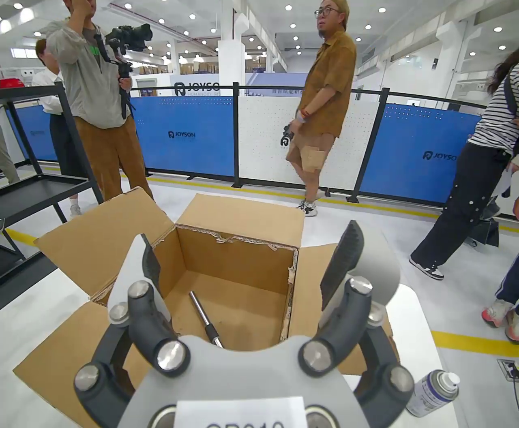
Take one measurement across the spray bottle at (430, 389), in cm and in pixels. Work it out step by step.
Actual size ≈ 4.4 cm
Edge pixels: (424, 377), (440, 407)
Size in the image = sqrt((440 - 424)^2 + (407 - 377)^2) = 34 px
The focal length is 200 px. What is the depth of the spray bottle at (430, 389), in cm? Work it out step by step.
Distance from the camera = focal length * actual size / size in the image = 200 * 4.4 / 34 = 25.9 cm
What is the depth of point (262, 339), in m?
0.39
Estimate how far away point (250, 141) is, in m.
2.42
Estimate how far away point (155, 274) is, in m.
0.10
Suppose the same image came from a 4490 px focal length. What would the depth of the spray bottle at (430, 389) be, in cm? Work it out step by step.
Distance from the camera = focal length * actual size / size in the image = 4490 * 4.4 / 34 = 581.1 cm
